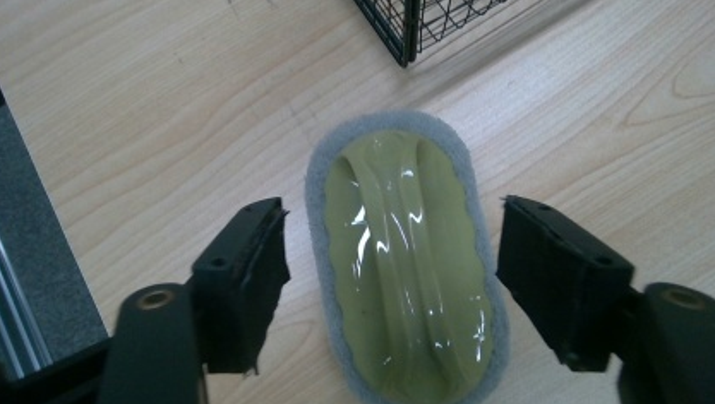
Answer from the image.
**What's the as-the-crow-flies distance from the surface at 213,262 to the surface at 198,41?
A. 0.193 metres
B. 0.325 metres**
A

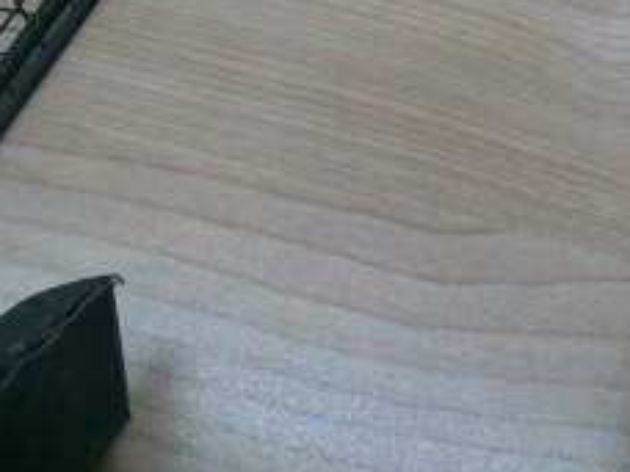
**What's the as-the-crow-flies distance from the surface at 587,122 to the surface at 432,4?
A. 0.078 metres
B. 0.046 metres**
B

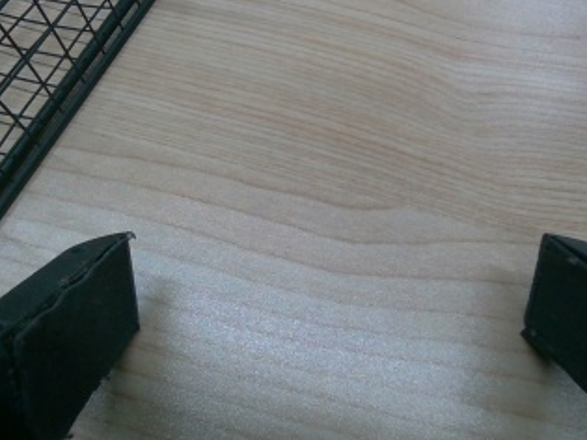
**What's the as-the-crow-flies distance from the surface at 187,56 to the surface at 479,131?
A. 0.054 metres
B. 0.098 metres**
B

